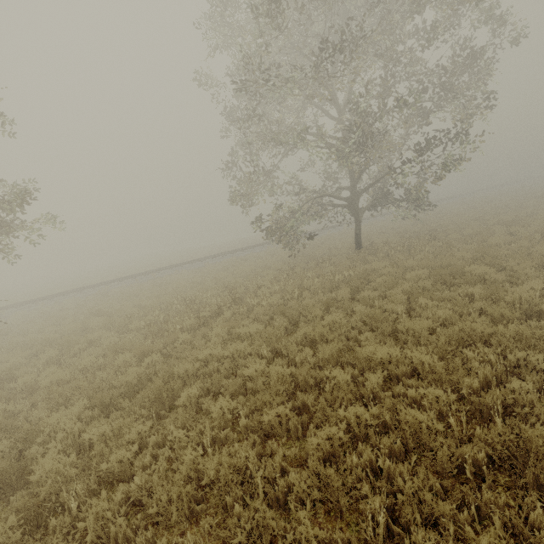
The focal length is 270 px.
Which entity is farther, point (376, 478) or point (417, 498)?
point (376, 478)

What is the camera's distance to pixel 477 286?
8.26 metres

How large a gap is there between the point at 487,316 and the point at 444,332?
1585mm

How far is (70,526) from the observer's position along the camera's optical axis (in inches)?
136

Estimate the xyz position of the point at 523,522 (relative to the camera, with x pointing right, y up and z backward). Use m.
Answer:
(2.67, -2.66, -2.89)

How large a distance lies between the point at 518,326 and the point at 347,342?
337 cm

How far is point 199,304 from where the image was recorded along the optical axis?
1220cm

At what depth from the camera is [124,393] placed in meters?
6.79

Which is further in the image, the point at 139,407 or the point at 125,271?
the point at 125,271

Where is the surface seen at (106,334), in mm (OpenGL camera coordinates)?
(-6534, -2469, -10750)

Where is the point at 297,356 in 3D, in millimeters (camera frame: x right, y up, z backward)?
(617, -2011, -6469)

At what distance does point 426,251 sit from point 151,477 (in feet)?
46.1

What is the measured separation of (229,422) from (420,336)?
15.7ft

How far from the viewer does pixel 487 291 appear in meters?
7.37

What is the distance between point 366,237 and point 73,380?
19.6 meters

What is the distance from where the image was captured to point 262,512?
2.96 meters

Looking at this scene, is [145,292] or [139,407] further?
[145,292]

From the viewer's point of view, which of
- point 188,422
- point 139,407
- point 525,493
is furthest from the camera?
point 139,407

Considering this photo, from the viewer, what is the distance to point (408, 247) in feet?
49.9

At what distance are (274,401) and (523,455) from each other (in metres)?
3.32

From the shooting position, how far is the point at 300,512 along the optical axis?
9.32 ft

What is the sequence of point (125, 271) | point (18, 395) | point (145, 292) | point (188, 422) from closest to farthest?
point (188, 422) < point (18, 395) < point (145, 292) < point (125, 271)

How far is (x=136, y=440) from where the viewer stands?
4762mm
